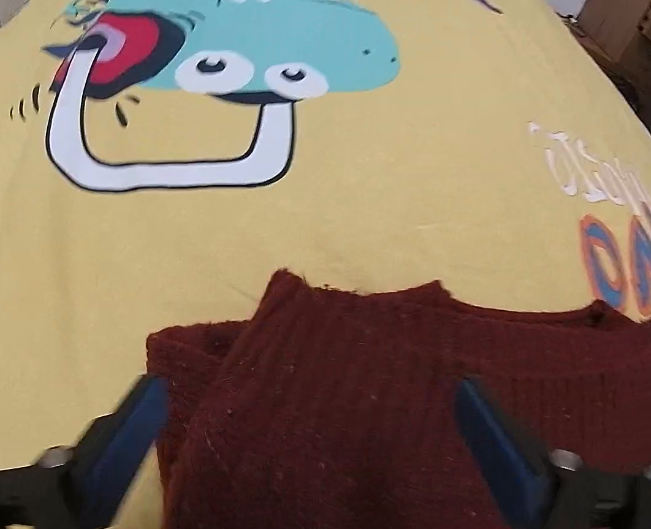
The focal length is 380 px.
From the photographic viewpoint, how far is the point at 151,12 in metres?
0.395

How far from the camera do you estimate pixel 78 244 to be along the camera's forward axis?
8.84 inches

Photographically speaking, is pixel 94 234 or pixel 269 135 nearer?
pixel 94 234

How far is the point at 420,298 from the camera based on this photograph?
9.09 inches

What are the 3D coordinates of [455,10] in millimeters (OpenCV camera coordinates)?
(257, -492, 582)

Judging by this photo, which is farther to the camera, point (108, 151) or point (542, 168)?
point (542, 168)

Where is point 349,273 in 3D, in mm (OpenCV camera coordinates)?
(16, 6, 248)

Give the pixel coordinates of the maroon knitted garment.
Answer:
[367,442]

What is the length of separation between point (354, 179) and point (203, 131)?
5.22 inches

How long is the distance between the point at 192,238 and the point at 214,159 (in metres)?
0.075

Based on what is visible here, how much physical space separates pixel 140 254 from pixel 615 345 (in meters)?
0.374

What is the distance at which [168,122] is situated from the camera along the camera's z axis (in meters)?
0.292

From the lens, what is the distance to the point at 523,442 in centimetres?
7.5

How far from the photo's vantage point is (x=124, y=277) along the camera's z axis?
220mm

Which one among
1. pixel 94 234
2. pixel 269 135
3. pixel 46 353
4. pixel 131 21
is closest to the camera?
pixel 46 353

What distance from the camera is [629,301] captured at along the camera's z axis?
28.7 centimetres

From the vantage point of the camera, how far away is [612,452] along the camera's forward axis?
7.82 inches

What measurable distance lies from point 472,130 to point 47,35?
59.2 centimetres
